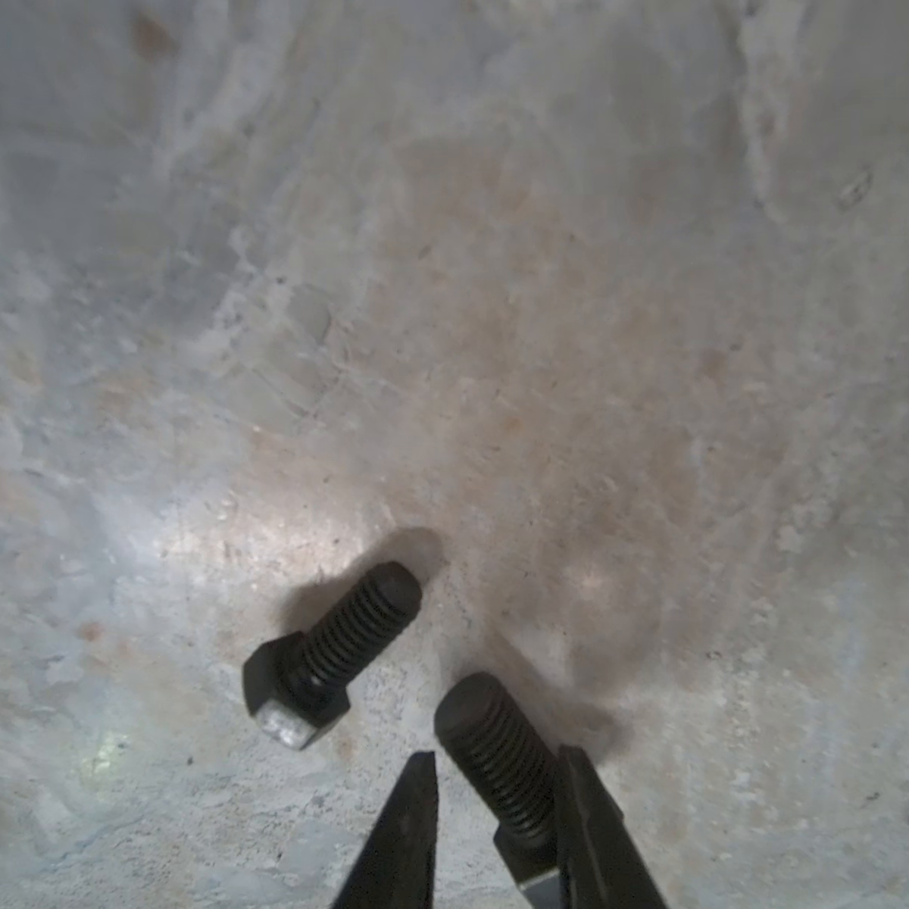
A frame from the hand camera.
distance from camera to the black screw (inches): 3.7
